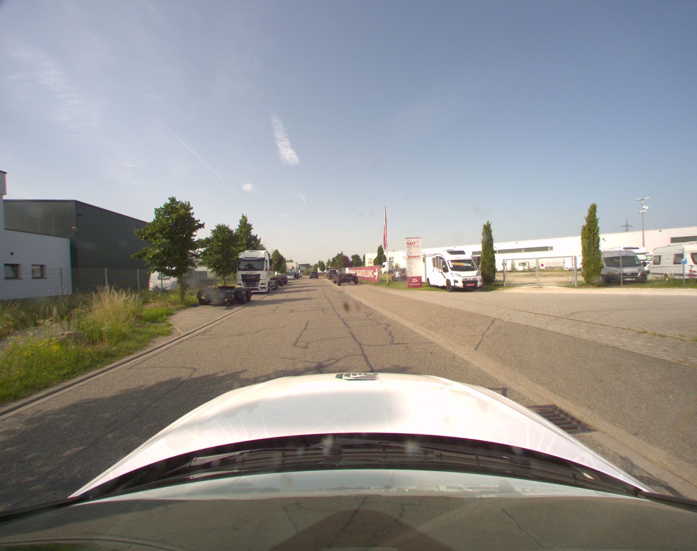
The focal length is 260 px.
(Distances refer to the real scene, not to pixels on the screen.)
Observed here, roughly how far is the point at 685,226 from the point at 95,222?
99.2 meters

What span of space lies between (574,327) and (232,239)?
22.2 m

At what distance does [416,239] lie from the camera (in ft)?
68.4

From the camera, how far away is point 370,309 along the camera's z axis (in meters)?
11.3

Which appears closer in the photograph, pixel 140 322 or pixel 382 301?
pixel 140 322

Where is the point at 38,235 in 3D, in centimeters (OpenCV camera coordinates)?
(-2488, -303, 2064)

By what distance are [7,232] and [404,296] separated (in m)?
28.0

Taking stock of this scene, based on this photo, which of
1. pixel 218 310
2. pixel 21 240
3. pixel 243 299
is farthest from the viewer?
pixel 21 240

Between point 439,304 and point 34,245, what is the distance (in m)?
30.1

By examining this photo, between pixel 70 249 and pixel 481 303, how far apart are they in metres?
33.2

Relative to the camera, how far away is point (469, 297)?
12.7 metres

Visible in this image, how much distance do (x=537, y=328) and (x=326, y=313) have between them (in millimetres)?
6855

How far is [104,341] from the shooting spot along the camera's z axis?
5.77 m

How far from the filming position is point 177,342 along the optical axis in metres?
6.75

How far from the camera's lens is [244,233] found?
28173mm

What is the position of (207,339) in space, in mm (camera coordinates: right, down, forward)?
(-3830, 1694, 6873)

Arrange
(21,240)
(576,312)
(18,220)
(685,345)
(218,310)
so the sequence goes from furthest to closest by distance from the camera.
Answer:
(18,220) → (21,240) → (218,310) → (576,312) → (685,345)

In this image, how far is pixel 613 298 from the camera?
1042 centimetres

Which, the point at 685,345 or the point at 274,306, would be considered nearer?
the point at 685,345

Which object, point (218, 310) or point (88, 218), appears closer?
point (218, 310)

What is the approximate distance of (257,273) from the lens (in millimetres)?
22061

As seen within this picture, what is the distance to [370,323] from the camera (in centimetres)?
812

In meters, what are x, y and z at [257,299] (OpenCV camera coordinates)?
(-6.56, 1.74, 17.84)
